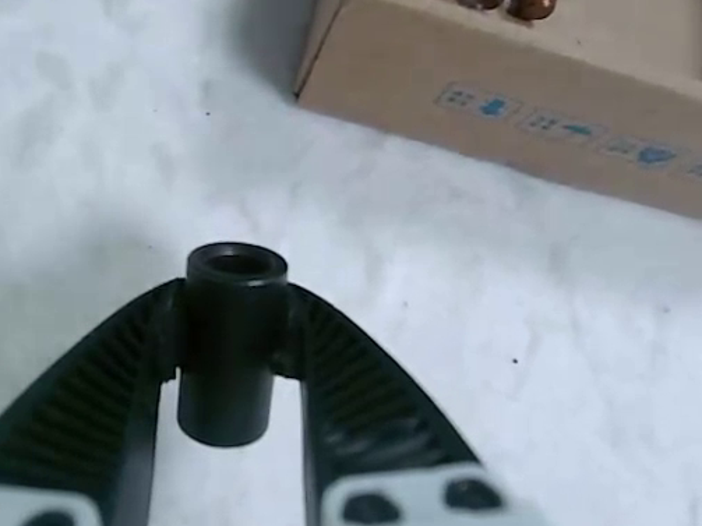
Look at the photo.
Estimate the actual length of the black sleeve. Use centimeters.
Answer: 4.1cm.
need width of the black sleeve
Use centimeters.
Answer: 1.9cm.
If I'm looking through this camera, how far away is the black sleeve? Use centimeters.
Answer: 11.7cm.
